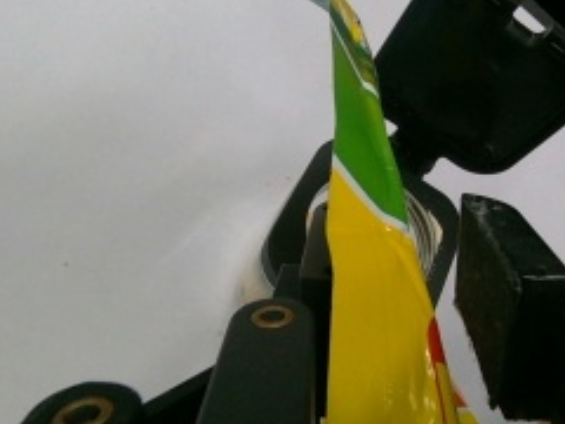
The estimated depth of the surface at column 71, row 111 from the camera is 28.4 cm.
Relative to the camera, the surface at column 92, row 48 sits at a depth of 29.9 cm.
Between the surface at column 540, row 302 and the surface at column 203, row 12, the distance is 29.8 cm.
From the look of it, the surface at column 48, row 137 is 27.6 cm from the camera.
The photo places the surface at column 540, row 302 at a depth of 7.4 cm.
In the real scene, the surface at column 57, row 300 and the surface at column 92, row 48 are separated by 13.9 cm, point to point.
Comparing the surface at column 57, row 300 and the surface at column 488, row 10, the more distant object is the surface at column 57, row 300.
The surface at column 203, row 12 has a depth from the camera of 32.5 cm.
